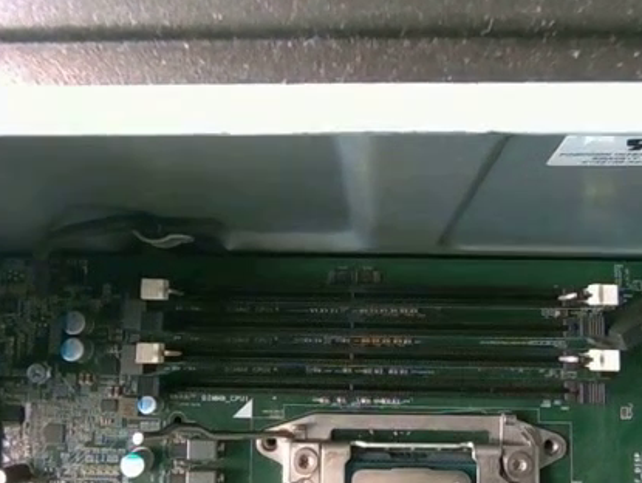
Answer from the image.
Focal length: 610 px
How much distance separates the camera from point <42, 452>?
20.9 centimeters
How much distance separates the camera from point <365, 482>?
19.0 centimeters
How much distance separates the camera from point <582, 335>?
18.6 centimeters
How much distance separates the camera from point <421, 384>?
20.0 centimeters
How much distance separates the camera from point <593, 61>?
6.3 centimeters
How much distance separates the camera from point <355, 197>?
15.2 centimeters
